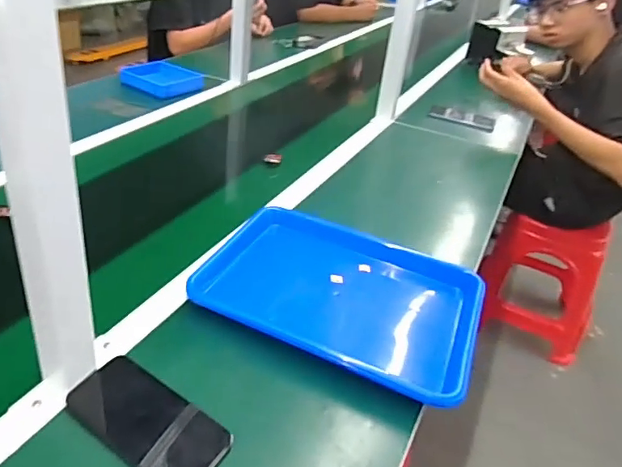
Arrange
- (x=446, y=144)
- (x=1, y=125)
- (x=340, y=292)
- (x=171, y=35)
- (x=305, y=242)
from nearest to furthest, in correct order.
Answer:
(x=1, y=125), (x=340, y=292), (x=305, y=242), (x=446, y=144), (x=171, y=35)

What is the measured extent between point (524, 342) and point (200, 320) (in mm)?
1217

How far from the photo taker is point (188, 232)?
875mm

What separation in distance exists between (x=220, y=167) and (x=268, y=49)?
2.251ft

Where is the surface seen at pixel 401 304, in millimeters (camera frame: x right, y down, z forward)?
(108, 85, 655)

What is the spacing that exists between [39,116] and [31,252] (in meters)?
0.122

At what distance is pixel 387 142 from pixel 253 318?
28.37 inches

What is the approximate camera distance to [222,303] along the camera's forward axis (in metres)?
0.617

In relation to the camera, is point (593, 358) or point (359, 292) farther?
point (593, 358)

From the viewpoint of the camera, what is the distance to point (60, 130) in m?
0.367

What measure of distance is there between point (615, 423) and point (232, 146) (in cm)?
115.2

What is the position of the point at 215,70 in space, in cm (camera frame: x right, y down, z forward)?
(-31.4, -53.2, 158.9)

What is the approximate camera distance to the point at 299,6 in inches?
79.42

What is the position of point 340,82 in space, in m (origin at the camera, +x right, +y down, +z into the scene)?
(0.129, -0.676, 2.245)

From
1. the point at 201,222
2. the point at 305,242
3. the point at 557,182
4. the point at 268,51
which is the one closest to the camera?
the point at 305,242

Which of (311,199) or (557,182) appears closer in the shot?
(311,199)

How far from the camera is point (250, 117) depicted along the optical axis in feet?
6.279

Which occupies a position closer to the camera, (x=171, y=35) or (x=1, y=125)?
(x=1, y=125)

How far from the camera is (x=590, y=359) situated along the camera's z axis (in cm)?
153.0

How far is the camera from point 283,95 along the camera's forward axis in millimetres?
2041

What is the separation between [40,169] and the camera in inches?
14.49

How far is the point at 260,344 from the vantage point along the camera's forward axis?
2.000 ft

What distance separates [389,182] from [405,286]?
58.6 centimetres
